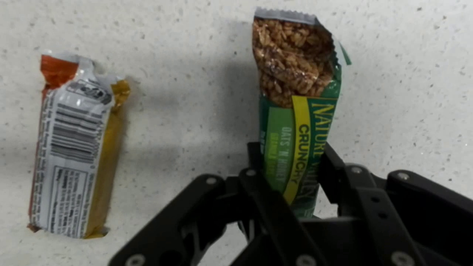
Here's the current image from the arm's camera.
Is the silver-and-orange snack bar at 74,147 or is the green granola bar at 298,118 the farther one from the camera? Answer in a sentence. Depth comparison of the silver-and-orange snack bar at 74,147 and the green granola bar at 298,118: the farther is the silver-and-orange snack bar.
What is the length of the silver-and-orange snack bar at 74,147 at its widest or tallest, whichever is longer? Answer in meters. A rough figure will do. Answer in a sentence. The maximum extent of the silver-and-orange snack bar at 74,147 is roughly 0.12 meters.
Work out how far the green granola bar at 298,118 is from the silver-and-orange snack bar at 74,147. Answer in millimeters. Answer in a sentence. The actual distance between the green granola bar at 298,118 and the silver-and-orange snack bar at 74,147 is close to 125 millimeters.
